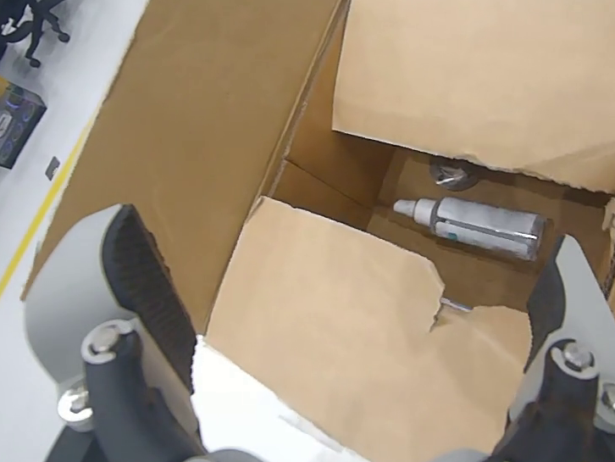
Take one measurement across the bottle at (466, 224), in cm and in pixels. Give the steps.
Physical size ≈ 3.4 cm
Edge pixels: (463, 243), (471, 202)
Apparent size = √((471 - 463)² + (243 - 202)²) = 42 px
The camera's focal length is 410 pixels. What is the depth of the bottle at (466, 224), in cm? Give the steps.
Distance = focal length × physical size / apparent size = 410 × 3.4 / 42 = 33.2 cm
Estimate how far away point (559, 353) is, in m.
0.085
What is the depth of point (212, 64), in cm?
26.3
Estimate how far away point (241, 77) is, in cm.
27.8
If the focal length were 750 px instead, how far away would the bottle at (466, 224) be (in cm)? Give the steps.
Distance = focal length × physical size / apparent size = 750 × 3.4 / 42 = 60.7 cm
